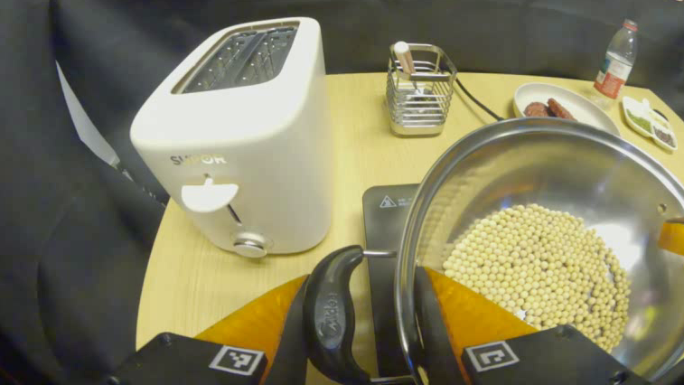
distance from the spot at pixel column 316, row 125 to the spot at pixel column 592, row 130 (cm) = 24.5
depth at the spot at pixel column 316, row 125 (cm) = 22.8
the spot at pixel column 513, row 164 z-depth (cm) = 20.5
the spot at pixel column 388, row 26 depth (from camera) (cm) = 41.6
